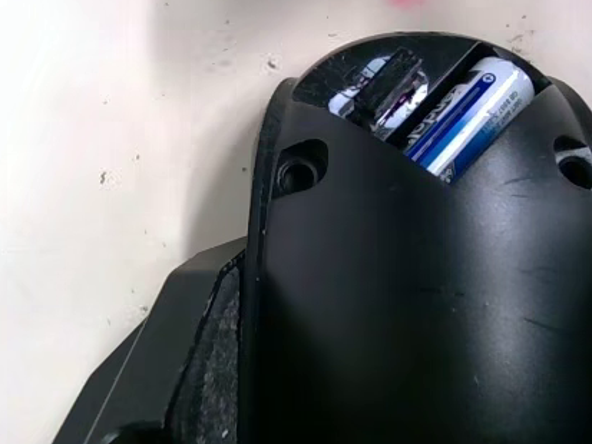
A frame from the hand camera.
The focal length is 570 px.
Input: How much is the width of the white-and-blue battery at x=470, y=115? Report lengths in cm.
Output: 1.1
Input: What distance is the white-and-blue battery at x=470, y=115 from the camera at? Report lengths in cm.
Output: 9.1
